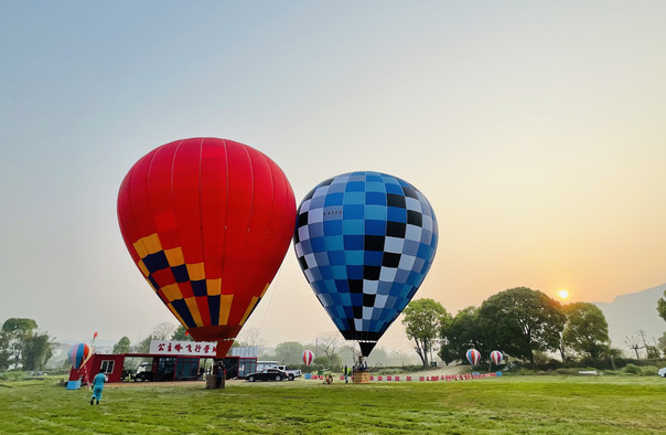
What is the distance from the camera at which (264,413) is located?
1124cm

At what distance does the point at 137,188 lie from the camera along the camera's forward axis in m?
17.4

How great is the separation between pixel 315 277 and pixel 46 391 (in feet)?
56.7

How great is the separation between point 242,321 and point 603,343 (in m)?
50.6

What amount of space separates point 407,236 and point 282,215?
310 inches

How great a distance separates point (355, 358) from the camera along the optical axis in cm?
2567

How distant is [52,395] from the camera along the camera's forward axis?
61.1 feet

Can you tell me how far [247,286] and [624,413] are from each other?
584 inches

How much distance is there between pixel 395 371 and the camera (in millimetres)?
59188

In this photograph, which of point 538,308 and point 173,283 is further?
point 538,308

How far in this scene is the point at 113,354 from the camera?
3114 centimetres

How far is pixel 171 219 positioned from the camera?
16734 mm

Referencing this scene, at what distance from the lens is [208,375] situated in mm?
21031

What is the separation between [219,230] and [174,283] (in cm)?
331

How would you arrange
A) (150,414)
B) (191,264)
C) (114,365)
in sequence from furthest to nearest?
(114,365) > (191,264) > (150,414)

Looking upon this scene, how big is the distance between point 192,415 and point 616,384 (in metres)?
24.3

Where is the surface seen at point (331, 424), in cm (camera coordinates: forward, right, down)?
(920, -4, 514)

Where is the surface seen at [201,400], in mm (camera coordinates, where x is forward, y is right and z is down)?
(14625, -5209, 7215)

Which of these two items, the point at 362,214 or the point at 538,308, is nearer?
the point at 362,214

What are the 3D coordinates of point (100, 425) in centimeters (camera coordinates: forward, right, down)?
(916, -575, 515)

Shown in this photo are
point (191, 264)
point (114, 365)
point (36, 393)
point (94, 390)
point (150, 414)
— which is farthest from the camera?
point (114, 365)

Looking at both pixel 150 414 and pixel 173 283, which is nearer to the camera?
pixel 150 414

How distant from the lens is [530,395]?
16344 millimetres
